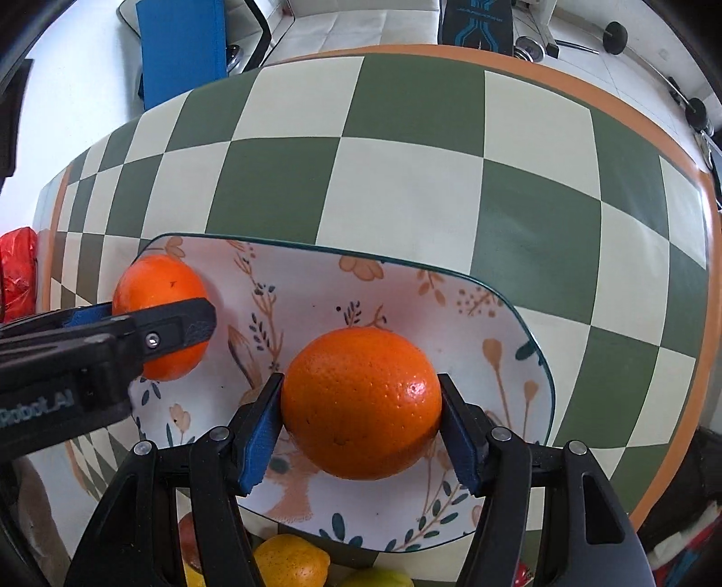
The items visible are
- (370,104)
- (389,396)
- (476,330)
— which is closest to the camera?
(389,396)

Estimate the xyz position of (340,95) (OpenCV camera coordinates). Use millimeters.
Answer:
(-12, -134, 140)

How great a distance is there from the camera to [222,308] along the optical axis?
0.150 m

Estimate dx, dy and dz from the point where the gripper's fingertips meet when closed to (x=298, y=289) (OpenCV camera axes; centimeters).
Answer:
(-3.1, -4.5, 0.7)

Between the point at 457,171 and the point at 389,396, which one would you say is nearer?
the point at 389,396

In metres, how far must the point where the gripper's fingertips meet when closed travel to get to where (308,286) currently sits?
0.053

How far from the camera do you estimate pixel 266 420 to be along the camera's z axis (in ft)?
0.273

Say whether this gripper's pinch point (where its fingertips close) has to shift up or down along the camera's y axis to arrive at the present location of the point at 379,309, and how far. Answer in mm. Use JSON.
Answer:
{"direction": "up", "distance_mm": 35}

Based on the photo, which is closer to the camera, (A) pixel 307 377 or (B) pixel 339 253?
(A) pixel 307 377

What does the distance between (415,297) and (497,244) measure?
0.057 m

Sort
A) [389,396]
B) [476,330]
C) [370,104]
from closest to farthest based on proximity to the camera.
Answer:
[389,396], [476,330], [370,104]

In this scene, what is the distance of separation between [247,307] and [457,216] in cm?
12.4

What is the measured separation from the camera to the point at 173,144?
167 millimetres

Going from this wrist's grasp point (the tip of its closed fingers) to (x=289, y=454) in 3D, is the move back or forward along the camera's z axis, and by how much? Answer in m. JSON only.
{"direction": "forward", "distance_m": 0.020}

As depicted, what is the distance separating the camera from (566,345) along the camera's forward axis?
12.4 centimetres

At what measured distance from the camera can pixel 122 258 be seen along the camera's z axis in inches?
7.23

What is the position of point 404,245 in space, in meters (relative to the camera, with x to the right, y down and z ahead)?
(0.023, -0.031, 0.139)

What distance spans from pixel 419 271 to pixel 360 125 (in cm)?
9.9

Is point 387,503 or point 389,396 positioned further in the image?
point 387,503

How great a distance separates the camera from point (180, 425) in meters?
0.161

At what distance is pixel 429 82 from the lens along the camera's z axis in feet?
0.423

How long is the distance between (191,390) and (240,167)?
0.506 feet

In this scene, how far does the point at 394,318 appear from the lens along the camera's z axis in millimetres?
127

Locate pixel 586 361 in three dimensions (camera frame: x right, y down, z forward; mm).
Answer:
(135, 32, 121)

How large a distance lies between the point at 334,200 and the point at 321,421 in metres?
0.112

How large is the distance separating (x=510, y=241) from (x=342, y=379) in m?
0.111

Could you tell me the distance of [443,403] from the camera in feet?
0.312
